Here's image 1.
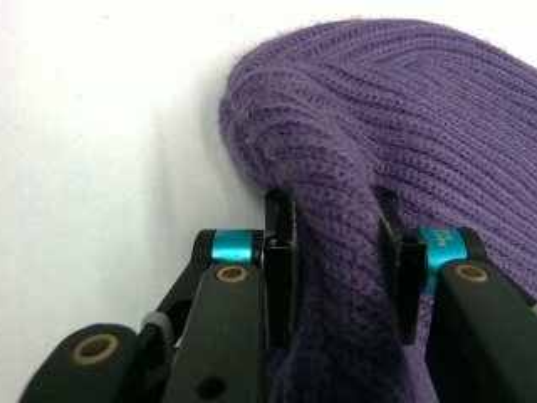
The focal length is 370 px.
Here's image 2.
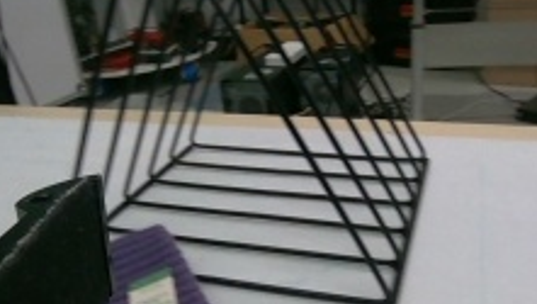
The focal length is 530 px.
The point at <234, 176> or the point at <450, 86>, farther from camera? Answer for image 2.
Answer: point at <450, 86>
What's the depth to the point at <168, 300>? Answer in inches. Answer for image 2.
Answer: 8.9
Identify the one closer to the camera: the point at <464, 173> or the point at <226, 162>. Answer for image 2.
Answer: point at <464, 173>
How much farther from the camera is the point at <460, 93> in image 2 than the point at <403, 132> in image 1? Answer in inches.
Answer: 92.8
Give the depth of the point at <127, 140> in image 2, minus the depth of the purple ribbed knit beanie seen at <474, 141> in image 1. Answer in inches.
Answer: 14.7
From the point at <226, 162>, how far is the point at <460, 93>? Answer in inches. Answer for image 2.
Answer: 89.2
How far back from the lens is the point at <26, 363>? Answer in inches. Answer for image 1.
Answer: 4.3
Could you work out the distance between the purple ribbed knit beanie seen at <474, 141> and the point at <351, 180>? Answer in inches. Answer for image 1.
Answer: 1.8
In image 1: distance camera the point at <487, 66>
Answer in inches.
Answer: 4.5
